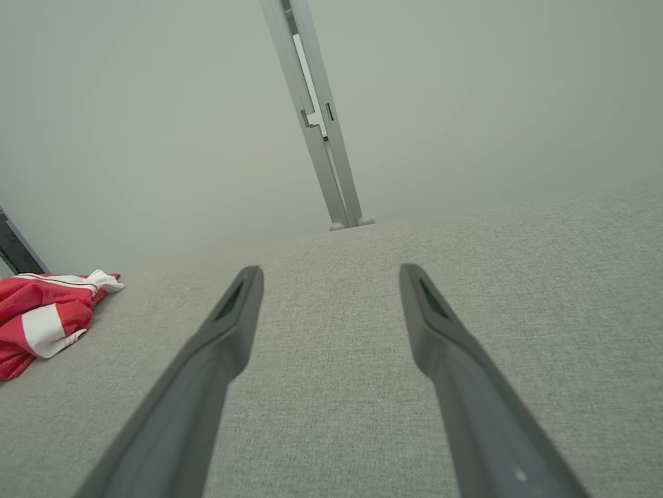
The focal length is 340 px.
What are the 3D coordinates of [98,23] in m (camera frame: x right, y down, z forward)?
(-0.491, -0.477, 0.681)

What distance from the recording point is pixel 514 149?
672 millimetres

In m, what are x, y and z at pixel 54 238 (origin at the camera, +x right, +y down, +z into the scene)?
(-0.861, -0.031, 1.012)

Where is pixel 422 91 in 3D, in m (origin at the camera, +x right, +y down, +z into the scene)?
(0.172, -0.297, 0.648)

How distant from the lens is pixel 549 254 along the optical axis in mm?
306

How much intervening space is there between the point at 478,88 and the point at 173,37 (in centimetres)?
61.0

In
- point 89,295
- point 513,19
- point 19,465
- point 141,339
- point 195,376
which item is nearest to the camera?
point 195,376

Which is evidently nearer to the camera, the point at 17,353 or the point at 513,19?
the point at 17,353

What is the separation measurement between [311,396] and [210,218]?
72.6cm

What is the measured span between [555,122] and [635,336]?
21.92 inches

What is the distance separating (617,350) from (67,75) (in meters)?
1.060

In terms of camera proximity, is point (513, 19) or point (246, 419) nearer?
point (246, 419)

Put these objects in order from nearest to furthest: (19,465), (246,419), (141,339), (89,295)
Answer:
1. (246,419)
2. (19,465)
3. (141,339)
4. (89,295)

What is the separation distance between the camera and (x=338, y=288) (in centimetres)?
34.4

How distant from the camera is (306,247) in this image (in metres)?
0.458

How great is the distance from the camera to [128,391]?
0.303 meters

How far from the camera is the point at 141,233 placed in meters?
0.942

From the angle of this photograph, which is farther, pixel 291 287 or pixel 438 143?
pixel 438 143

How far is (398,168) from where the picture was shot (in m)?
0.732

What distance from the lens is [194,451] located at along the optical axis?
6.1cm

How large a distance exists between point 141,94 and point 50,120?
0.291 metres

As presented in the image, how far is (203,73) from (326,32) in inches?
10.70

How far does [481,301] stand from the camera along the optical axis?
10.91 inches
